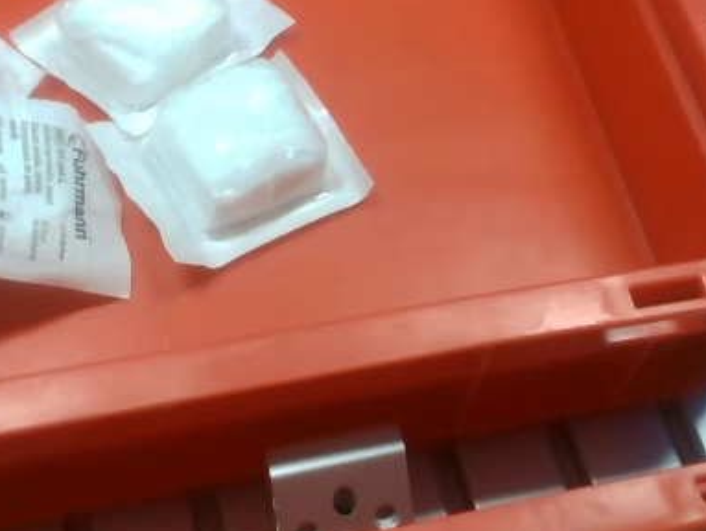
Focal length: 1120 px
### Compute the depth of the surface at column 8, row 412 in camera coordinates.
28.9 cm or so.

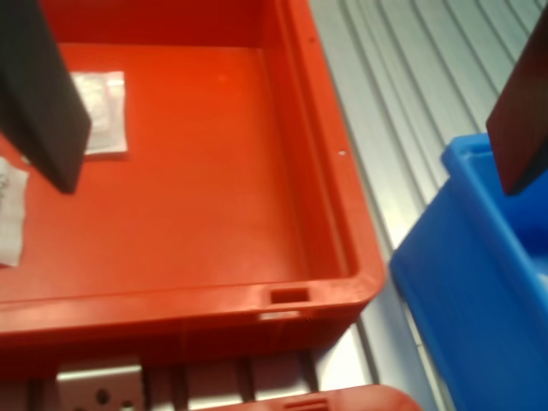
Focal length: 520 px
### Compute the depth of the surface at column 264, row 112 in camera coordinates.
43.7 cm or so.

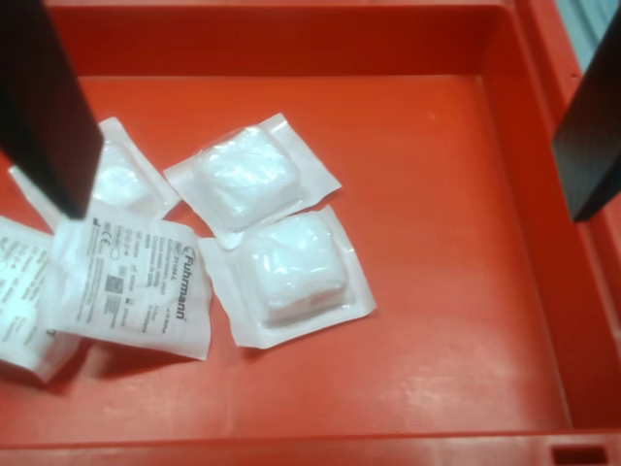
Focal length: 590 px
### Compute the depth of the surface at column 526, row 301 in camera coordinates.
33.8 cm or so.

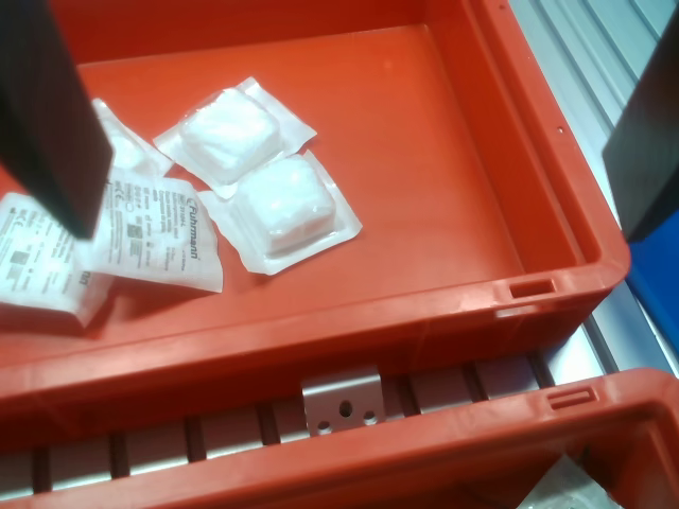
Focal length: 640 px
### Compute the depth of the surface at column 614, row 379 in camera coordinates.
29.1 cm or so.

